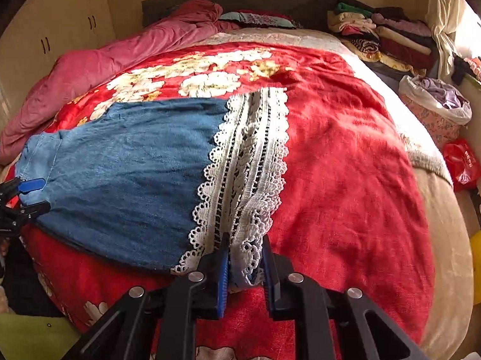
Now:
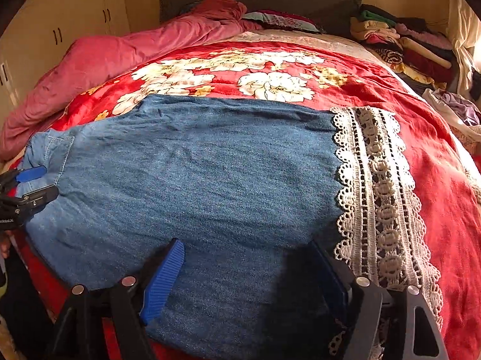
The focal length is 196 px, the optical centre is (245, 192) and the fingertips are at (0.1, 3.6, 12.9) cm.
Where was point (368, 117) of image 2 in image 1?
[258, 96]
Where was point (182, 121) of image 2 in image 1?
[131, 121]
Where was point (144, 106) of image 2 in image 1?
[109, 113]
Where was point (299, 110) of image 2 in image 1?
[204, 102]
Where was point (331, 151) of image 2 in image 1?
[216, 125]
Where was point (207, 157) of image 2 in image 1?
[135, 139]
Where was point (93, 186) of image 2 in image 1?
[72, 169]
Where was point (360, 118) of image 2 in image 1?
[253, 98]
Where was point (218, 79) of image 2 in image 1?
[166, 85]
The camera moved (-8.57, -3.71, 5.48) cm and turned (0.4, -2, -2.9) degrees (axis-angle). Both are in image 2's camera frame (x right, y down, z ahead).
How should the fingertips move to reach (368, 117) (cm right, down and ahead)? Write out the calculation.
Same point in image 1: (258, 96)
Lens distortion: too large to triangulate
Depth by eye: about 14.4 cm
Right of the camera: about 11.4 cm
Down from the camera: about -6.9 cm
Offset = (right, down, depth) - fingertips = (11.4, -6.9, 14.4) - (0.1, 3.6, 12.9) = (11.3, -10.5, 1.5) cm
Between the fingers? no
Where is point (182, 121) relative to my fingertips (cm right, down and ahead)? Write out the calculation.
Same point in image 1: (131, 121)
Lens distortion: too large to triangulate
Depth by eye: about 18.3 cm
Right of the camera: about -6.4 cm
Down from the camera: about -7.3 cm
Offset = (right, down, depth) - fingertips = (-6.4, -7.3, 18.3) - (0.1, 3.6, 12.9) = (-6.5, -10.9, 5.4) cm
Between the fingers? no
